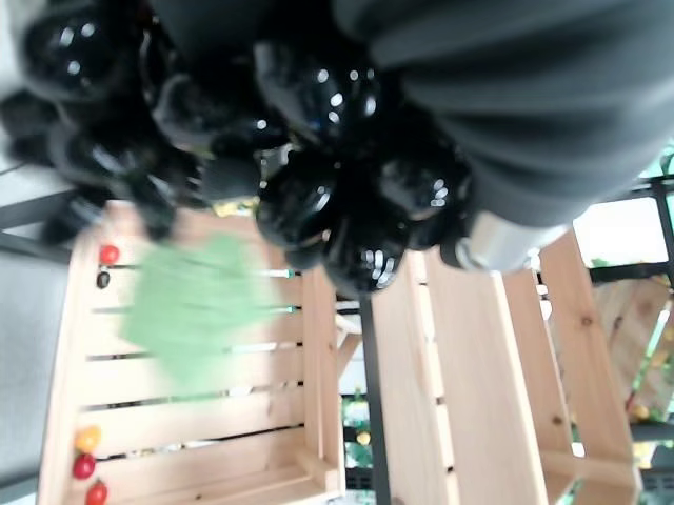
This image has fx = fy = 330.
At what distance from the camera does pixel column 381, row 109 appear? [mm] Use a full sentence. Pixel column 381, row 109 appears at a camera distance of 70 mm.
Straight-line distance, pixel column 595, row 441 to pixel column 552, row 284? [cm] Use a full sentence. A string stretched from pixel column 595, row 441 to pixel column 552, row 284 would measure 24.5 cm.
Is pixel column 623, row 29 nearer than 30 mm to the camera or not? No.
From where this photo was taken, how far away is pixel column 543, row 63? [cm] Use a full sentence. From the lens, pixel column 543, row 63 is about 4.7 cm away.
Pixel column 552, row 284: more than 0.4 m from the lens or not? Yes.
